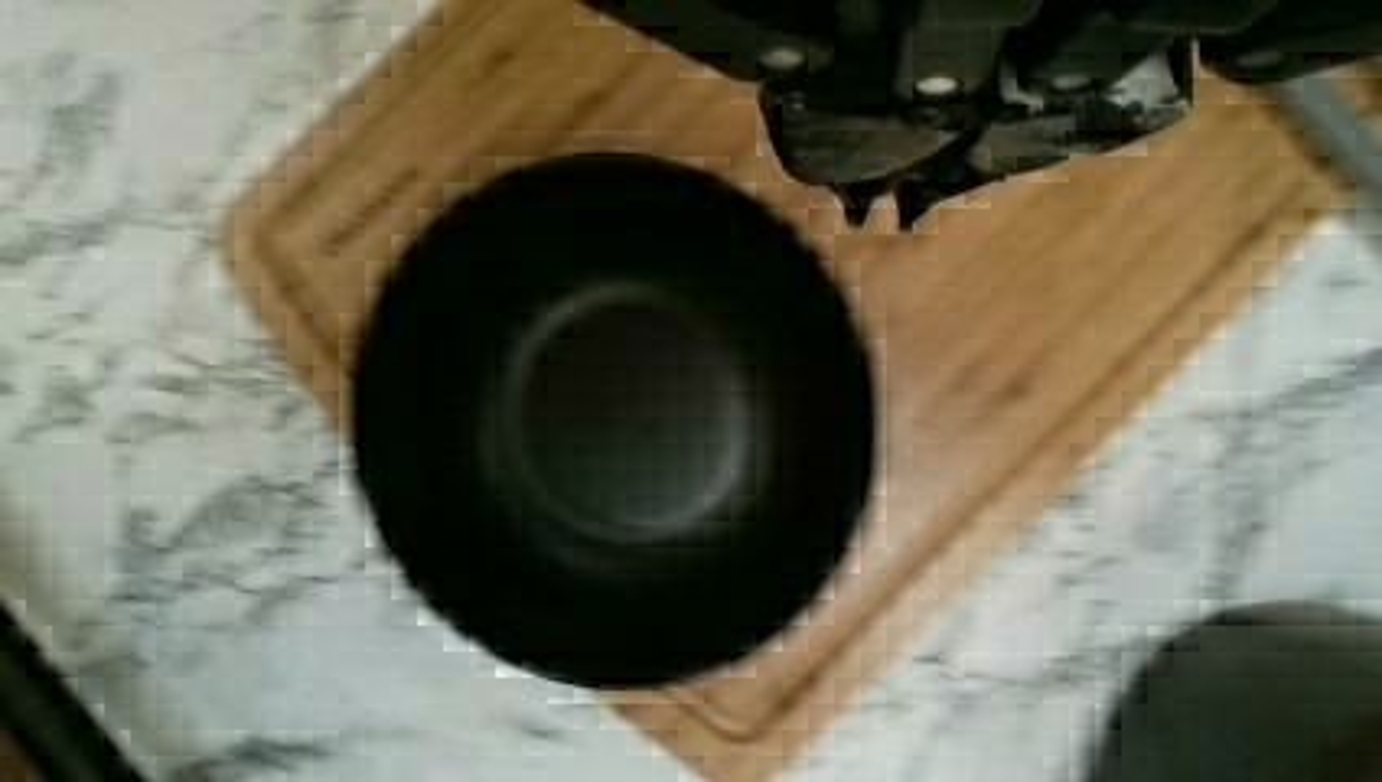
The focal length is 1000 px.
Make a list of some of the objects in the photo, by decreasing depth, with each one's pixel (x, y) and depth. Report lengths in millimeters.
wooden cutting board: [1021, 320]; 384 mm
dark gray round object: [624, 412]; 380 mm
black bowl: [614, 415]; 380 mm
dark gray round object: [1269, 692]; 326 mm

